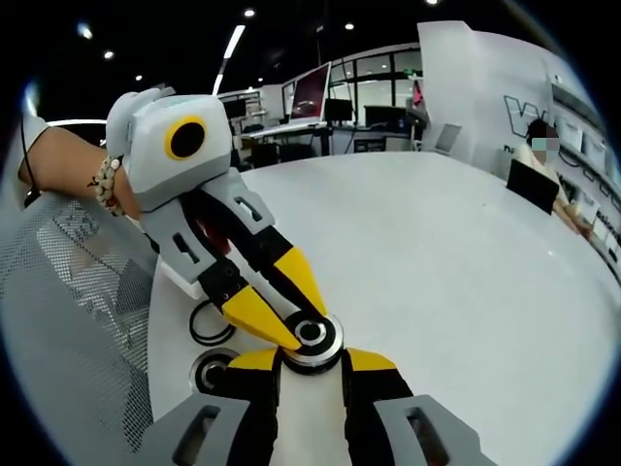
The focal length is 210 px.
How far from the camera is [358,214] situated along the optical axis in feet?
0.95

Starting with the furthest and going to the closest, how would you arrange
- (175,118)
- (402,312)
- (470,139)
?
(470,139)
(402,312)
(175,118)

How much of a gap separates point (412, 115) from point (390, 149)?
54.4cm

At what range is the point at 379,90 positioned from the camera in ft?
9.01

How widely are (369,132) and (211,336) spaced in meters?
2.23

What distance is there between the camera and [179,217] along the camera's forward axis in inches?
4.31

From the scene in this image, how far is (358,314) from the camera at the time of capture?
0.15 m

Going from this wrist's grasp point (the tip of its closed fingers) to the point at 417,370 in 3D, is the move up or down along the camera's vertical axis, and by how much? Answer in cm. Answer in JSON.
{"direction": "down", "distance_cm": 2.1}

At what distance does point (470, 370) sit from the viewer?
98 mm

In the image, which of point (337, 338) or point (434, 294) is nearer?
point (337, 338)

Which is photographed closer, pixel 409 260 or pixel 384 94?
pixel 409 260

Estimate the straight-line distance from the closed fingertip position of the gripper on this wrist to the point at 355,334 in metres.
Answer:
0.03

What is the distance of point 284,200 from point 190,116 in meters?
0.27

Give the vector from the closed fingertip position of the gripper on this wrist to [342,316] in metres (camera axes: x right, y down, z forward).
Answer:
(0.019, -0.009, 0.027)

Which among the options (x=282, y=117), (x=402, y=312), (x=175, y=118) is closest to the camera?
(x=175, y=118)

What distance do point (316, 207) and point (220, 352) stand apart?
0.822ft

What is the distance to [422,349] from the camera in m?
0.12

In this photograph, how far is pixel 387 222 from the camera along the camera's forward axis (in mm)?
269

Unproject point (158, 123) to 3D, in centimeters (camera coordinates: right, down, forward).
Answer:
(-7.5, -6.1, 6.5)

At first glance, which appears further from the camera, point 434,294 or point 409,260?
point 409,260

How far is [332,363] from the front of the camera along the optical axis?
0.380 feet

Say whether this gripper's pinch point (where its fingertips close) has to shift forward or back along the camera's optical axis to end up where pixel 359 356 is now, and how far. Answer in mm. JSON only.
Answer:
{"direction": "back", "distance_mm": 36}

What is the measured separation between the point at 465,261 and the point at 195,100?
28.7 centimetres

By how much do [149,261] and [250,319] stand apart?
0.773 ft

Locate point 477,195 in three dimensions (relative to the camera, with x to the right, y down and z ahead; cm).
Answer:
(42.0, -13.5, 38.4)

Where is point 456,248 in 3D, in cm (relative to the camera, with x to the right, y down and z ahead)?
(18.4, -0.1, 21.7)

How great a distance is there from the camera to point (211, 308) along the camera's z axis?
0.526ft
